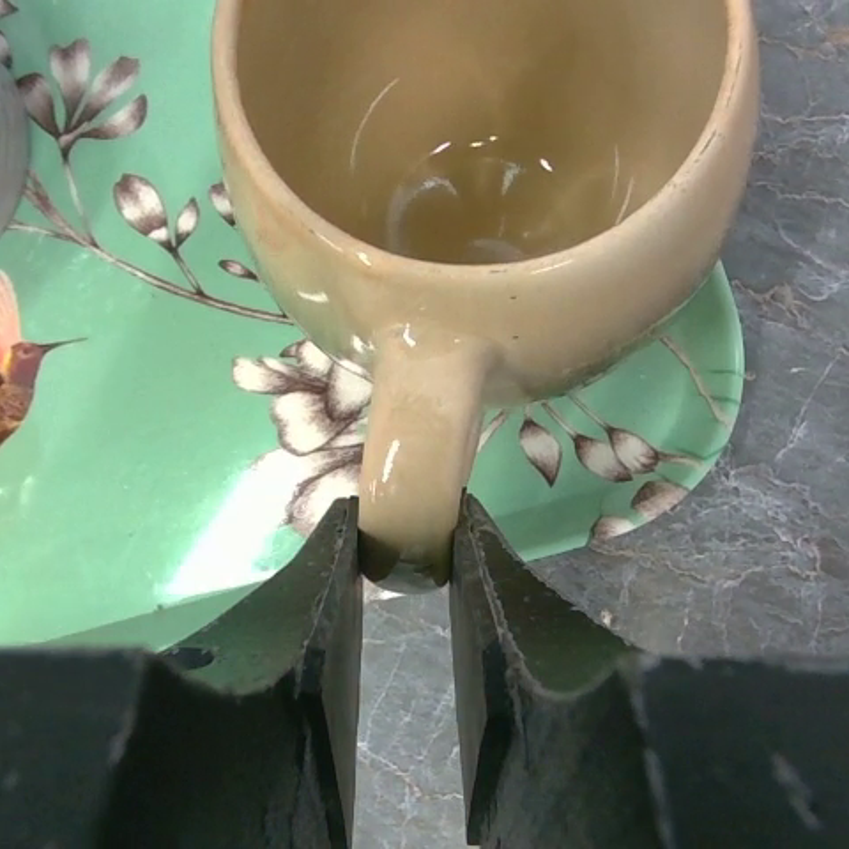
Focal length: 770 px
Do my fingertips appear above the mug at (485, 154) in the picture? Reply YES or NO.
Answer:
NO.
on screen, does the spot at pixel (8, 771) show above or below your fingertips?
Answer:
Below.
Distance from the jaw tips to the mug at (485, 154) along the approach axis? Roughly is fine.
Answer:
8cm.
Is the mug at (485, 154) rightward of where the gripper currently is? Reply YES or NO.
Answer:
YES.
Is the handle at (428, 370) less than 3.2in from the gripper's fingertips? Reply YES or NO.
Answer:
YES.
